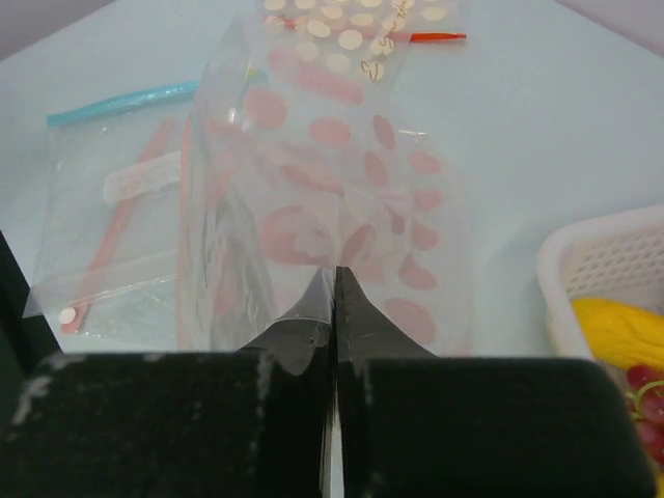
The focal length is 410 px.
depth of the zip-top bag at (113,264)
16.0 inches
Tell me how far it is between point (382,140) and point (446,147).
3.0 inches
